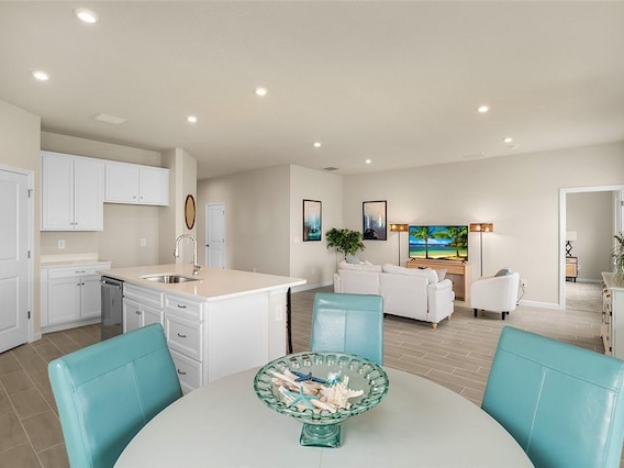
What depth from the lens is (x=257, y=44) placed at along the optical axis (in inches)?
103

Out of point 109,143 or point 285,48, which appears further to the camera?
point 109,143

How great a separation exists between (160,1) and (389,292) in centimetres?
434

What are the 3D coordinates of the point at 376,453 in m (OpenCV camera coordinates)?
(0.18, 0.60, 0.96)

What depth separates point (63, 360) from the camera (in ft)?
3.76

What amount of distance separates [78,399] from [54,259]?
480 cm

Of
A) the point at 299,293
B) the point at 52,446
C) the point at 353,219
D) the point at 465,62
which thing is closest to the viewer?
the point at 52,446

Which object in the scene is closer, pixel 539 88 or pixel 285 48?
pixel 285 48

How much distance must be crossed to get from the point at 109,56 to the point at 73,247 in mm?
3397

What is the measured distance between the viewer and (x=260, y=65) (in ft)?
9.68

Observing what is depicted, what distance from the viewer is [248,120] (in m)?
4.42

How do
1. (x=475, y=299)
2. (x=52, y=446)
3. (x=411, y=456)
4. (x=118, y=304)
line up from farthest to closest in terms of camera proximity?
(x=475, y=299) → (x=118, y=304) → (x=52, y=446) → (x=411, y=456)

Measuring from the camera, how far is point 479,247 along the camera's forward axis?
682 cm

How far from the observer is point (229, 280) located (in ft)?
10.5

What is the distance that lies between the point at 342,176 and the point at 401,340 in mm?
5351

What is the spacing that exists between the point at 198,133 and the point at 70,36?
248 centimetres

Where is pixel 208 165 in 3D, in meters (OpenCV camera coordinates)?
(-2.18, -1.44, 7.44)

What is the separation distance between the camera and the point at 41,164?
4.60 meters

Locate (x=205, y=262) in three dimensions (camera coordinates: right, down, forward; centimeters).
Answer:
(-282, 75, 945)

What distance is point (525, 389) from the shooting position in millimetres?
1210

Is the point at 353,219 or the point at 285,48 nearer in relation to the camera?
the point at 285,48

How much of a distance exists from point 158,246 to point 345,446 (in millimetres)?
5909

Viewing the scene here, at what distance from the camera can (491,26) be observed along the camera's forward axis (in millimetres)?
2345
